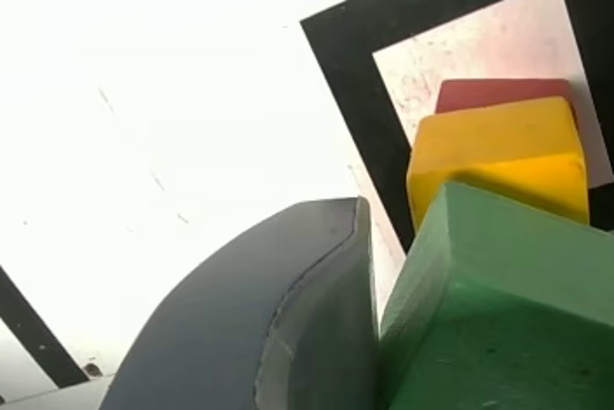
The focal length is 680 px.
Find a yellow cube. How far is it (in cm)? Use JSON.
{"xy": [498, 159], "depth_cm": 15.2}
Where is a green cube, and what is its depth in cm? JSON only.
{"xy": [511, 328], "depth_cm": 11.0}
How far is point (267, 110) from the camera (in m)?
0.238
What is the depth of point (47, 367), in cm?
32.2
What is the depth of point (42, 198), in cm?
27.2
